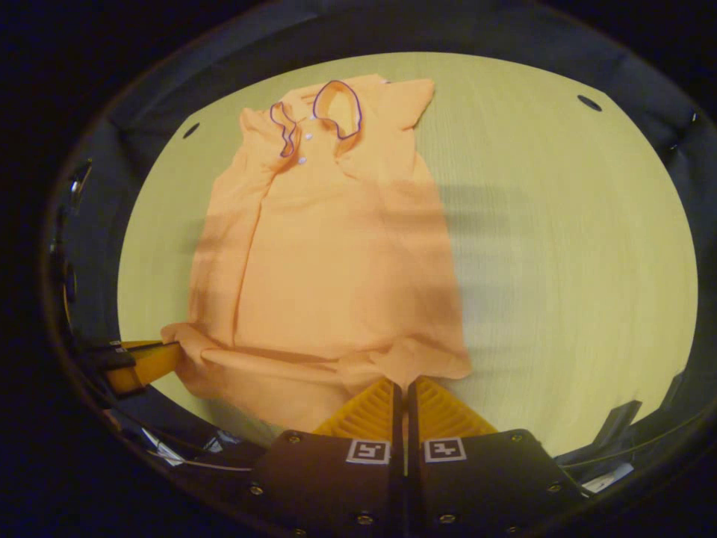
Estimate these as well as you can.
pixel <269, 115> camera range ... 0.264 m
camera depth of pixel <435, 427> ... 0.077 m
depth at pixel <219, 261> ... 0.226 m
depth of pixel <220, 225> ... 0.238 m
